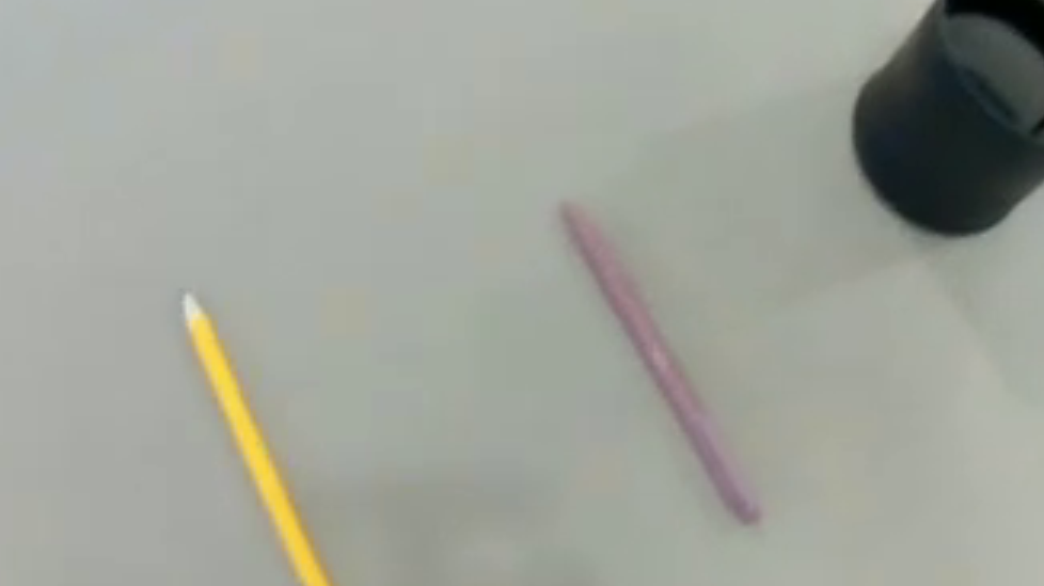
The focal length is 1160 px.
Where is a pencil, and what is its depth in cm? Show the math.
Location: (590, 244)
Opposite edges: (568, 202), (753, 524)
Span in the image = sqrt((753 - 568)**2 + (524 - 202)**2) = 371 px
Real span ~ 14.4 cm
Depth = focal length * real span / span in the image = 1160 * 14.4 / 371 = 45.0 cm
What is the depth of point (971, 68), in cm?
43.2
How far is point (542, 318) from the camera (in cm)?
44.5
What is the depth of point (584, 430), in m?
0.438
